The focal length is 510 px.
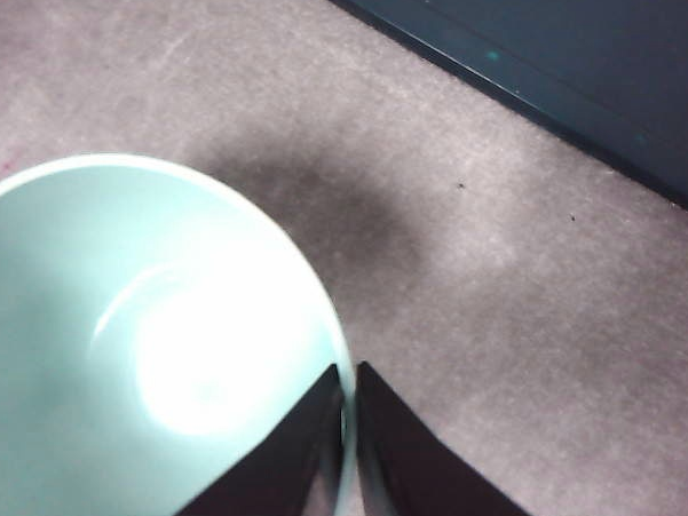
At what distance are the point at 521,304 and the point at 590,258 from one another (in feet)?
0.080

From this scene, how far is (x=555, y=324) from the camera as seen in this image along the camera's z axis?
155 millimetres

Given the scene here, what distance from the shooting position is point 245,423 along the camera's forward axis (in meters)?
0.166

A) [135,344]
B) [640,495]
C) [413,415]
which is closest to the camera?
[413,415]

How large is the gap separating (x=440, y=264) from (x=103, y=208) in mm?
98

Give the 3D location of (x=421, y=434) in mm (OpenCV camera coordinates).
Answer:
(13, 30, 88)

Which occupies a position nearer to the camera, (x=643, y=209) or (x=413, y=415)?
(x=413, y=415)

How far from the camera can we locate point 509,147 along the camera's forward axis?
15.9 centimetres

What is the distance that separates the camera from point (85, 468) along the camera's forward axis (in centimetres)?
15.9

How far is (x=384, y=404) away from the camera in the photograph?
9.9 cm

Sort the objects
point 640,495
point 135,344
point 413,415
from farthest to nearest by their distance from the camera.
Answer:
point 135,344
point 640,495
point 413,415

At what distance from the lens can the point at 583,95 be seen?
15.1cm

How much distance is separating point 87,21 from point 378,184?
0.121 meters

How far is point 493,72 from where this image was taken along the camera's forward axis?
6.10 inches

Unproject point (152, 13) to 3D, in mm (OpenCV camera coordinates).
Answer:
(-67, -85, 181)

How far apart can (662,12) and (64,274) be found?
0.631ft

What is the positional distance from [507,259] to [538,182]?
25 mm

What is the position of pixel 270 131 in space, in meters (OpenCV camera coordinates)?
(-0.024, -0.042, 0.172)

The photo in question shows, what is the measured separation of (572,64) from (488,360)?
3.63 inches

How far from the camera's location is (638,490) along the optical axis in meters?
0.149

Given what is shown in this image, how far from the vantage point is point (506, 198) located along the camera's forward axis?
0.520 ft

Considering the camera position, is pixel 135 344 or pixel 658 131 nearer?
pixel 658 131
